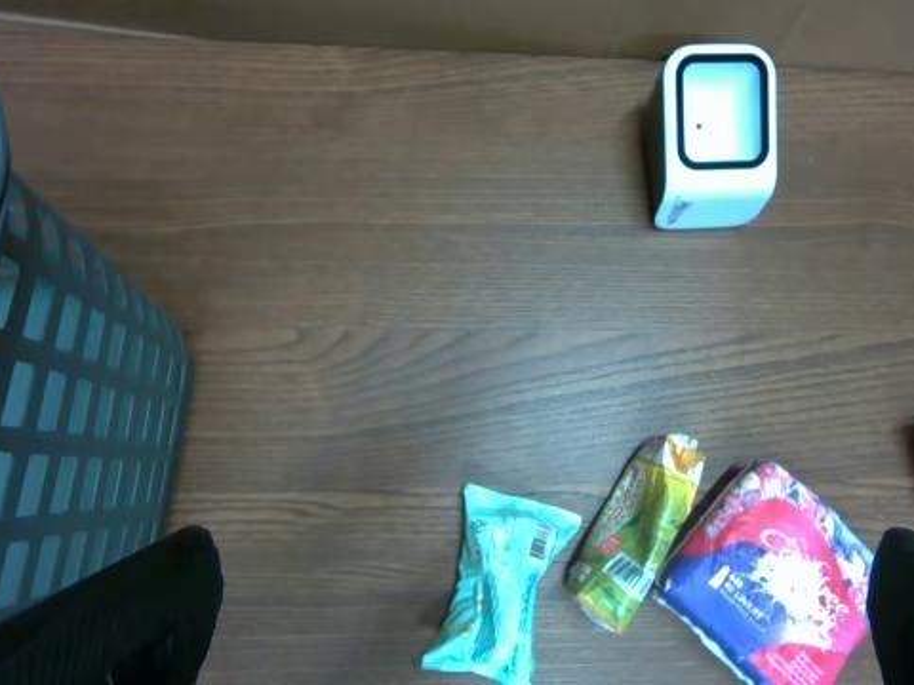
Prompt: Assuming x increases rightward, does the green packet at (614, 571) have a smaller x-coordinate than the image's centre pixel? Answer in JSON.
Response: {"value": "no"}

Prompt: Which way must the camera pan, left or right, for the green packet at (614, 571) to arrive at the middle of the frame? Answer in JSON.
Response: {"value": "right"}

